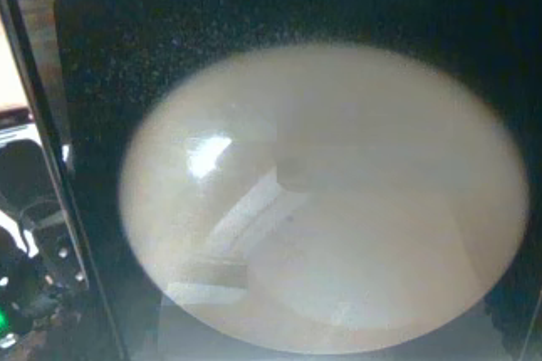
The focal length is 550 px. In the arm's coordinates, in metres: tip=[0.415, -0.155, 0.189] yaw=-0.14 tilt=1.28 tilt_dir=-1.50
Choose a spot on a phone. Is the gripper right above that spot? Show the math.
Phone: at (331, 170)
Going straight down, the gripper lands at: (325, 329)
Gap right in the picture ≈ 0.018 m
Gap up in the picture ≈ 0.021 m
Picture right, in the arm's axes = (cos(yaw), sin(yaw)) = (cos(-0.14), sin(-0.14)) = (0.990, -0.140)
Picture up, in the arm's axes = (-sin(yaw), cos(yaw)) = (0.140, 0.990)
Move = gap right × picture right + gap up × picture up = 0.018 × (0.990, -0.140) + 0.021 × (0.140, 0.990) = (0.021, 0.018) m
New position = tip + move = (0.415, -0.155) + (0.021, 0.018) = (0.436, -0.137) m
Distance to move = √(0.021² + 0.018²) = 0.028 m
Lined up (within 0.02 m)? 0.028 ≥ 0.02, so no
